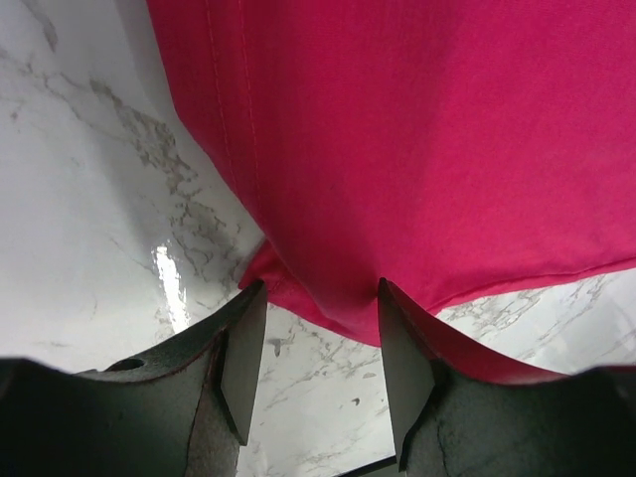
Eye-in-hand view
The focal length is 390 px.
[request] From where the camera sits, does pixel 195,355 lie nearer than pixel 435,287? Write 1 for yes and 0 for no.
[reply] 1
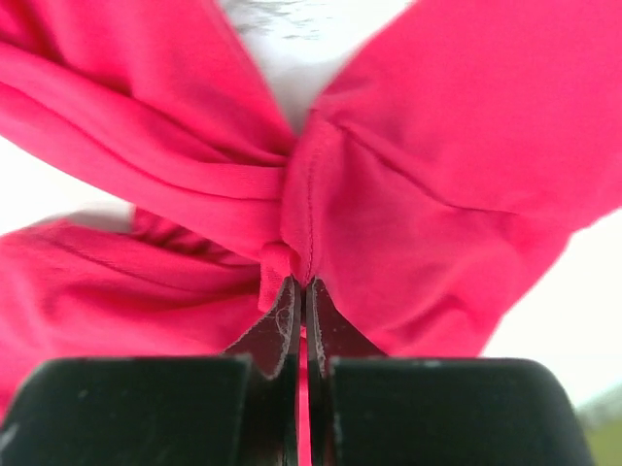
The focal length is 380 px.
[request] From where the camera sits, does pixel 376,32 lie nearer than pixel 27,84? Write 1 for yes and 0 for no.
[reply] 0
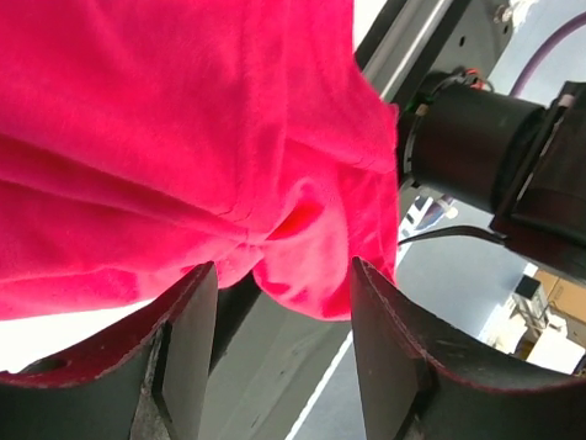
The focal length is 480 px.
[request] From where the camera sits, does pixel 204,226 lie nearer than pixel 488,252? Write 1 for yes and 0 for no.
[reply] 1
